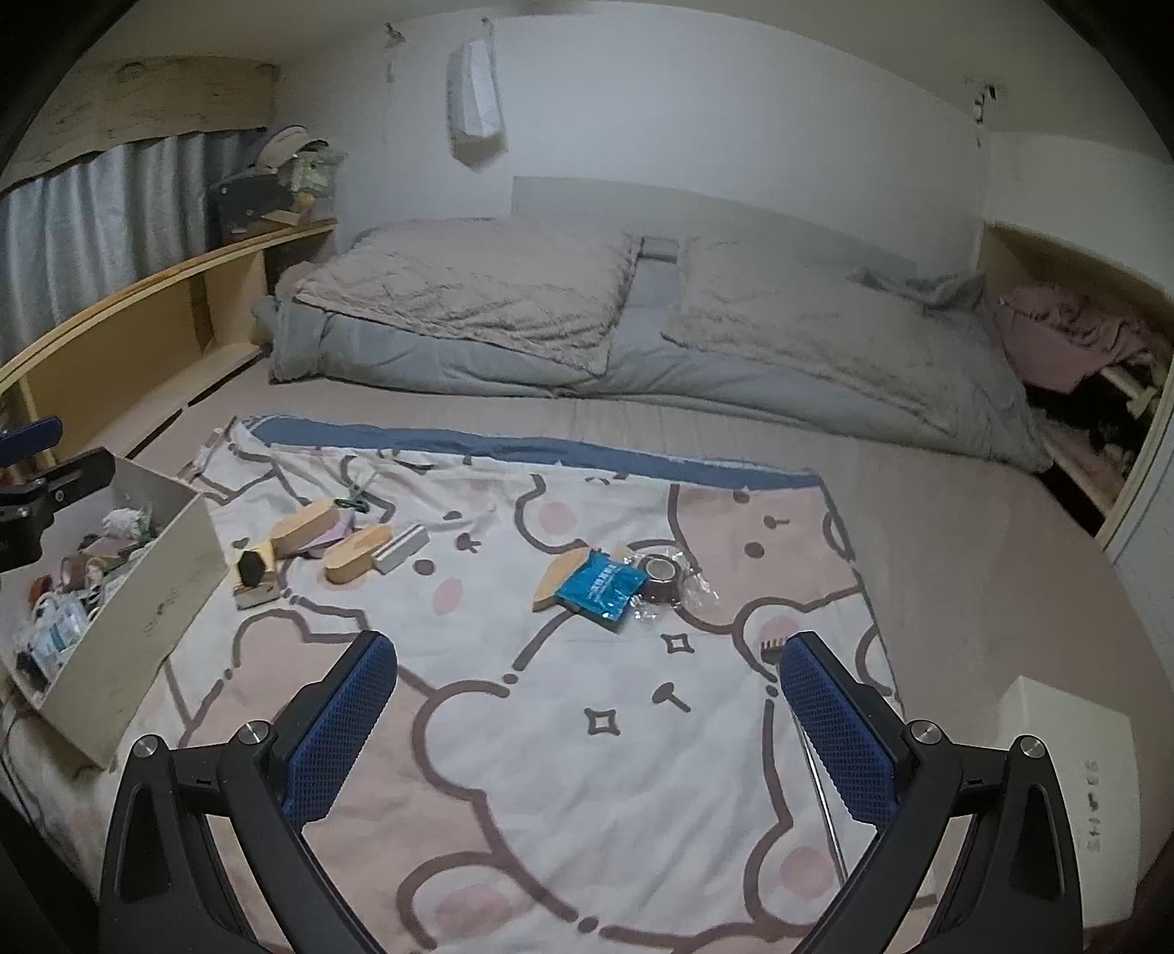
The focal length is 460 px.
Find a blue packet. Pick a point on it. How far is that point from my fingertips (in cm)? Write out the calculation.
Where the fingertips would meet: at (594, 631), depth ≈ 12.9 cm
Blue packet: at (601, 588), depth ≈ 42.1 cm
Forward = object depth − fingertip depth = 42.1 − 12.9 = 29.2 cm
Right of the fingertips ≈ 0.9 cm
Down from the fingertips ≈ 4.0 cm
Total distance = √(forward² + right² + down²) = √(29.2² + 0.9² + 4.0²) = 29.5 cm
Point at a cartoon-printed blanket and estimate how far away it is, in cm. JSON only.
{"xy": [556, 783], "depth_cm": 28.8}
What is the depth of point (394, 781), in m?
0.267
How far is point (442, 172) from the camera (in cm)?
93.3
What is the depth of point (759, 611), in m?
0.434
